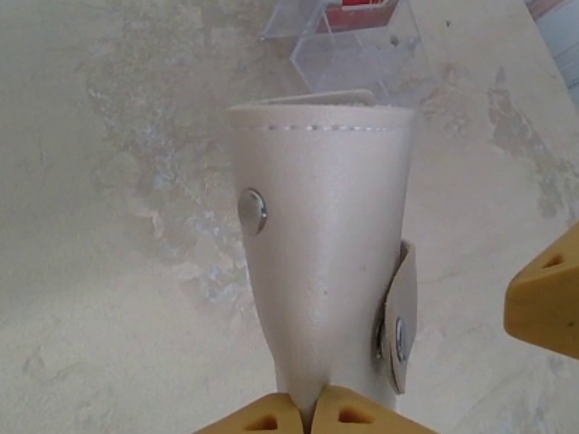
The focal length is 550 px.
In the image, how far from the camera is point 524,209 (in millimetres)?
524

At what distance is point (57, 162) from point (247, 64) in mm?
152

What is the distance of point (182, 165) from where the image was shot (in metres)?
0.313

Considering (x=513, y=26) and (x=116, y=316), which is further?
(x=513, y=26)

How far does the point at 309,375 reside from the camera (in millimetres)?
85

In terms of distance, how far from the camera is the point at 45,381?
0.773ft

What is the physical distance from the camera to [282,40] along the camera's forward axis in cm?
39.9

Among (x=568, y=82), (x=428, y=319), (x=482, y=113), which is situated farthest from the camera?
(x=568, y=82)

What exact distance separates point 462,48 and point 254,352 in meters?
0.409

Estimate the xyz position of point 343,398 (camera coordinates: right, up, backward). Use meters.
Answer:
(0.008, -0.028, -0.086)

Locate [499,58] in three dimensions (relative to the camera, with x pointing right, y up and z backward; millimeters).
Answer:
(233, 176, -603)

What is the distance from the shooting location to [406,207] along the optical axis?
0.419 meters

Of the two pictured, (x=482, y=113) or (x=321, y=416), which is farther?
(x=482, y=113)

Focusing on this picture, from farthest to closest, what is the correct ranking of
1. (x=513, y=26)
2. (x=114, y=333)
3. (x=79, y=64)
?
(x=513, y=26)
(x=79, y=64)
(x=114, y=333)

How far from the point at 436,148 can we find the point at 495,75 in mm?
173

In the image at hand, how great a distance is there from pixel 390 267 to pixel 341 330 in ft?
0.051

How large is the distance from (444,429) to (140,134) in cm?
27.1

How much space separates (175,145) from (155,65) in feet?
0.171

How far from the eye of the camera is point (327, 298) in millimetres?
84

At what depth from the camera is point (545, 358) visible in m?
0.462

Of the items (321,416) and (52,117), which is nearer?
(321,416)

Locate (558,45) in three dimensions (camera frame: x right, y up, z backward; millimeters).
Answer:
(367, 233, -736)

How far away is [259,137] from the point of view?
81 mm
